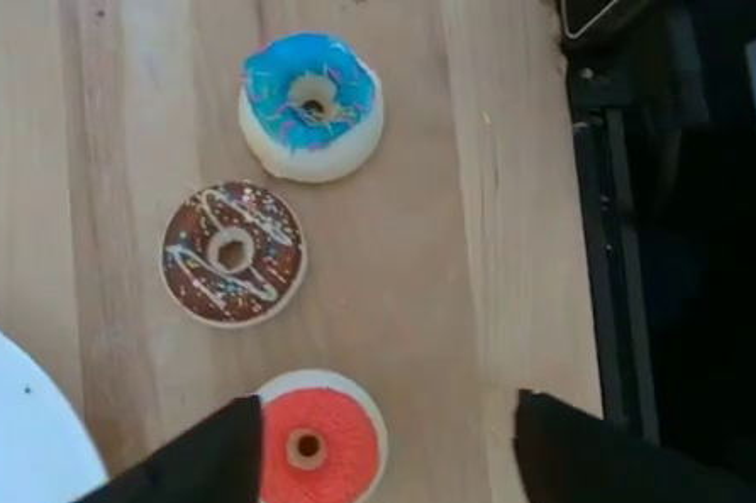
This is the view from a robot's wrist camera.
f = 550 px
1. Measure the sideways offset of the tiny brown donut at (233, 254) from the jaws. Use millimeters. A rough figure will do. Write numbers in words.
left by forty-four millimetres
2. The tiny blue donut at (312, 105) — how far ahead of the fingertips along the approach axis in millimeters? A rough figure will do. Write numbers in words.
one hundred one millimetres
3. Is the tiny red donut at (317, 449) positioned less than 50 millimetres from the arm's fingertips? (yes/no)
no
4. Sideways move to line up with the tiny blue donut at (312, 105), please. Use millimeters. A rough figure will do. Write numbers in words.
left by seventeen millimetres
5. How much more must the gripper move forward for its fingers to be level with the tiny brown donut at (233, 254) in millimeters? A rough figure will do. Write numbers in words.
eighty-one millimetres
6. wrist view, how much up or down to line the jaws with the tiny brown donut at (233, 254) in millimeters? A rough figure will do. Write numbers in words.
up by ten millimetres
